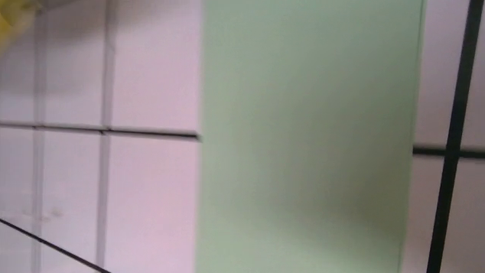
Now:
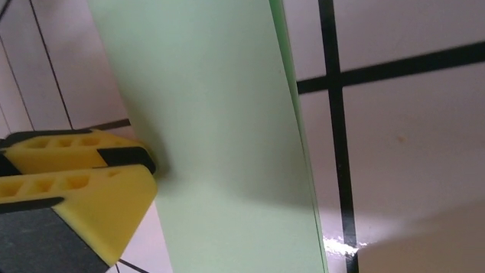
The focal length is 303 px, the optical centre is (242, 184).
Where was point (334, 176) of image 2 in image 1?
[430, 226]
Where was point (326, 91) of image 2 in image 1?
[442, 158]
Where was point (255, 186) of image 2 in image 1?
[340, 222]
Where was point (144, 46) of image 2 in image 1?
[251, 77]
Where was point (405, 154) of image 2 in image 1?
out of view
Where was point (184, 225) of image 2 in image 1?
[230, 247]
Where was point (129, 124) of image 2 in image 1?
[197, 138]
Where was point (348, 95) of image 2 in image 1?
[462, 166]
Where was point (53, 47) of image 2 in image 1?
[120, 47]
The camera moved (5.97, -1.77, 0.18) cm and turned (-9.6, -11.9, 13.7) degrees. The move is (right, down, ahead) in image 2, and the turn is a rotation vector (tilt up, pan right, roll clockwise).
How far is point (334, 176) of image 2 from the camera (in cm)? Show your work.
Match in image 1: (430, 226)
Lens distortion: small
Corrected for the turn = (430, 226) rotated by (9.6, 11.9, -13.7) degrees = (531, 116)
Shift in x = 531 - 334 = 197 px
Pixels from centre = 531 - 242 = 289 px
Depth = (focal length * move right - pixels from centre * move ahead) / shift = (303 * 5.97 - 289 * 0.18) / 197 = (1808.91 - 52.02) / 197 = 1756.89 / 197 = 8.9 cm
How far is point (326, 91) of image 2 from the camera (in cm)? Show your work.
Match in image 1: (442, 158)
Lens distortion: small
Corrected for the turn = (442, 158) rotated by (9.6, 11.9, -13.7) degrees = (539, 28)
Shift in x = 539 - 326 = 213 px
Pixels from centre = 539 - 242 = 297 px
Depth = (focal length * move right - pixels from centre * move ahead) / shift = (303 * 5.97 - 297 * 0.18) / 213 = (1808.91 - 53.46) / 213 = 1755.45 / 213 = 8.2 cm
